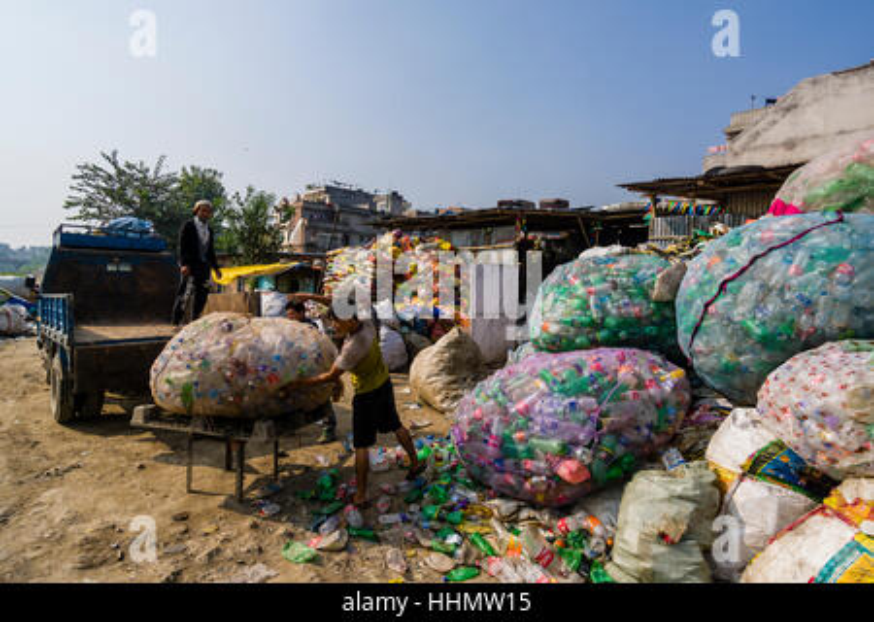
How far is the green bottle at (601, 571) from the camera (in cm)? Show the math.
Endpoints: (588, 579), (614, 579)
Physical size ≈ 12.6 cm
Size in the image = 614 - 588 = 26 px
Focal length ≈ 450 px
Depth = focal length · physical size / size in the image = 450 · 12.6 / 26 = 218.1 cm
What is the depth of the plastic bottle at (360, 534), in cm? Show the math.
Endpoints: (347, 531), (378, 535)
Physical size ≈ 18.5 cm
Size in the image = √((378 - 347)² + (535 - 531)²) = 31 px
Depth = focal length · physical size / size in the image = 450 · 18.5 / 31 = 268.5 cm
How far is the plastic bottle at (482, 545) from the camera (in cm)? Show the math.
Endpoints: (471, 533), (494, 555)
Physical size ≈ 17.9 cm
Size in the image = √((494 - 471)² + (555 - 533)²) = 32 px
Depth = focal length · physical size / size in the image = 450 · 17.9 / 32 = 251.7 cm
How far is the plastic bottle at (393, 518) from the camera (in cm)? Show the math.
Endpoints: (377, 519), (410, 517)
Physical size ≈ 20.4 cm
Size in the image = √((410 - 377)² + (519 - 517)²) = 33 px
Depth = focal length · physical size / size in the image = 450 · 20.4 / 33 = 278.2 cm
